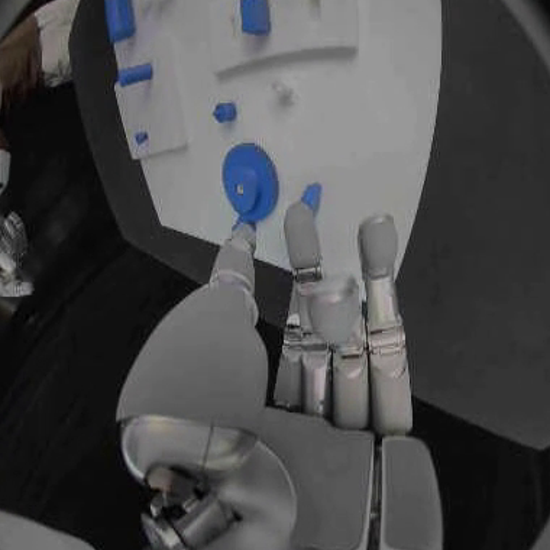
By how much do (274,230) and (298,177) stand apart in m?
0.058

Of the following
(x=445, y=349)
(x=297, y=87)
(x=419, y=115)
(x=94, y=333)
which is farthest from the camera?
(x=94, y=333)

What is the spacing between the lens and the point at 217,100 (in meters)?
0.160

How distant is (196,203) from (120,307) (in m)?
0.743

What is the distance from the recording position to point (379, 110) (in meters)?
0.106

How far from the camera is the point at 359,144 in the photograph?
0.412ft

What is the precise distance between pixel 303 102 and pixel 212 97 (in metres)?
0.094

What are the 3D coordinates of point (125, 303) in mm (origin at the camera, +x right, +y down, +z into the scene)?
(-659, 86, 716)

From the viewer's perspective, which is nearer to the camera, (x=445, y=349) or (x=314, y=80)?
(x=314, y=80)

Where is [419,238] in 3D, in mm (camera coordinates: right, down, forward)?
(118, -26, 137)

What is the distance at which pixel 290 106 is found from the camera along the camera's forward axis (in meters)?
0.135

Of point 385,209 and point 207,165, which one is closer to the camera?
point 385,209

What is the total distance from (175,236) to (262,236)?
209 mm

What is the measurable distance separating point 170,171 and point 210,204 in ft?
0.276

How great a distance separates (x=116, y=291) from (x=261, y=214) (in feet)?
3.110

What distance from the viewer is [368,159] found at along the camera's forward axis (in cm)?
12.8

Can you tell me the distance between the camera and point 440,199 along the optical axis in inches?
4.45

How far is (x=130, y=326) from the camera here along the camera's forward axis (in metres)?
0.642

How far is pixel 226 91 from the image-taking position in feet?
0.496

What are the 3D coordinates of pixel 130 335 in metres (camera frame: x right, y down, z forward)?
(-0.549, 0.173, 0.617)

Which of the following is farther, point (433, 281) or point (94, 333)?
point (94, 333)

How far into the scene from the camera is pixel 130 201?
38.8 centimetres

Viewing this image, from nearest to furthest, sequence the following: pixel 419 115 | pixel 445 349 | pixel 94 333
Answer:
pixel 419 115 → pixel 445 349 → pixel 94 333
